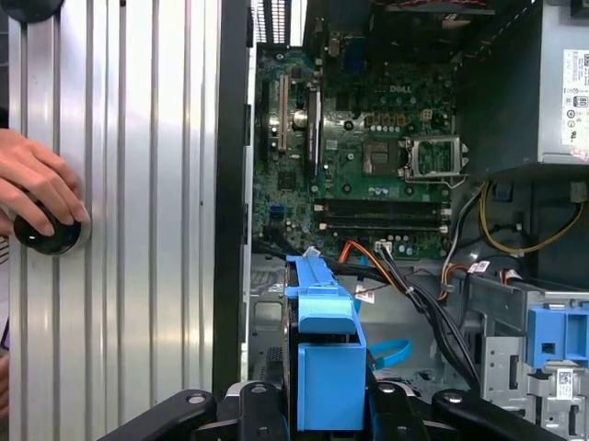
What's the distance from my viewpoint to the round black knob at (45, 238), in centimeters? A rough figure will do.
roughly 40 centimeters
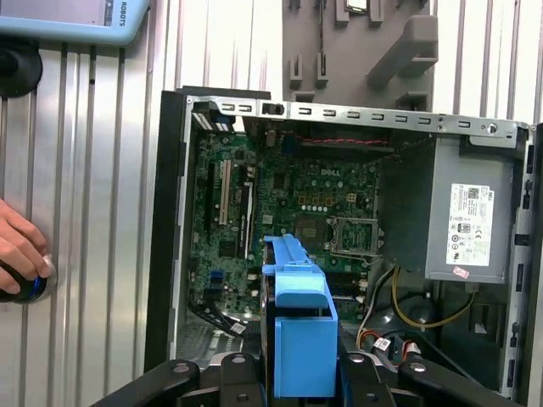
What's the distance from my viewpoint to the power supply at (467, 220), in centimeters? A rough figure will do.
roughly 32 centimeters
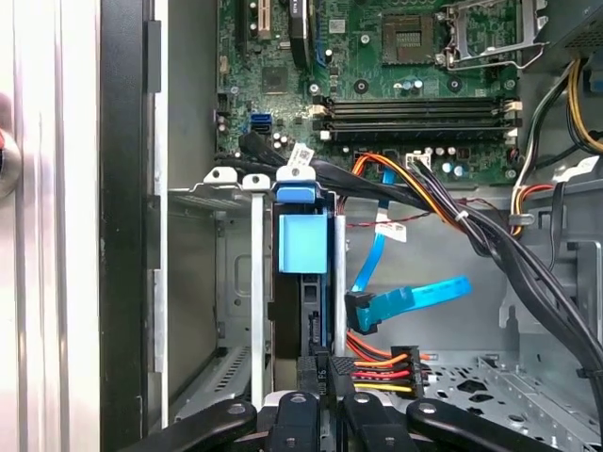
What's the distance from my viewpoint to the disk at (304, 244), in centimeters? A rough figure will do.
roughly 17 centimeters
